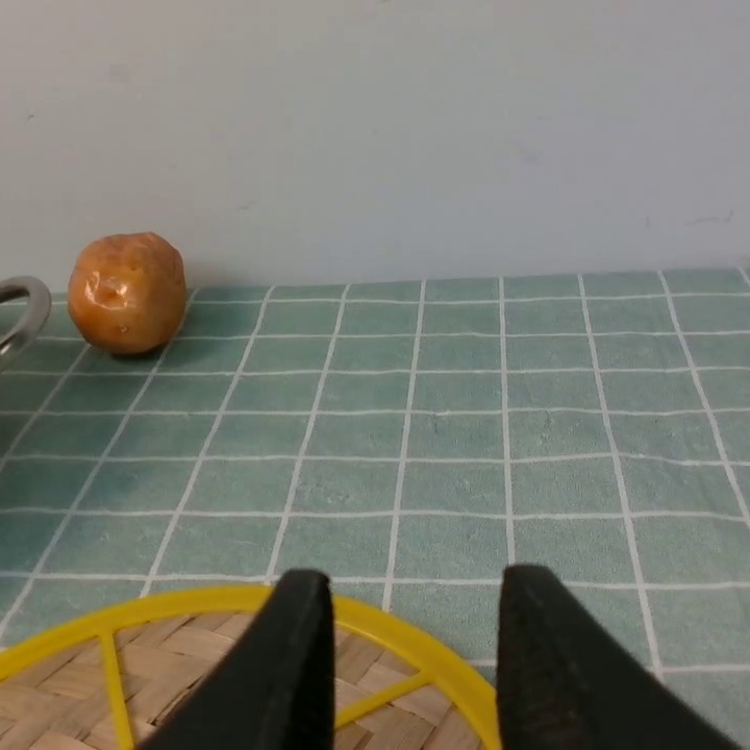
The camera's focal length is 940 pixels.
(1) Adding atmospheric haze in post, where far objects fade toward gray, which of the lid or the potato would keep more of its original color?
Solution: the lid
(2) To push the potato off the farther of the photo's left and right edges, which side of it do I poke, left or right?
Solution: left
